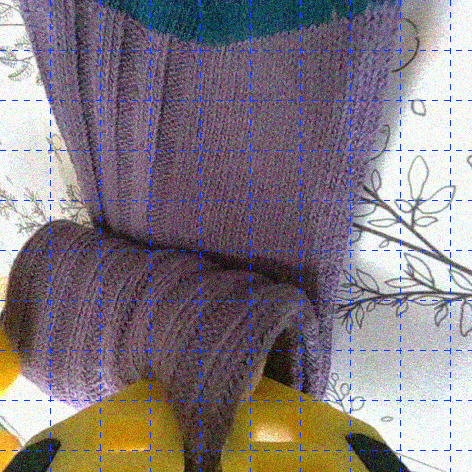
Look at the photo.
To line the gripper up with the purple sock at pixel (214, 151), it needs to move 0.3 cm to the right.
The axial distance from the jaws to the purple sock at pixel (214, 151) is 1.7 cm.
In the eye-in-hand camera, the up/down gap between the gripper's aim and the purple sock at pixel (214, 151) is 5.3 cm up.
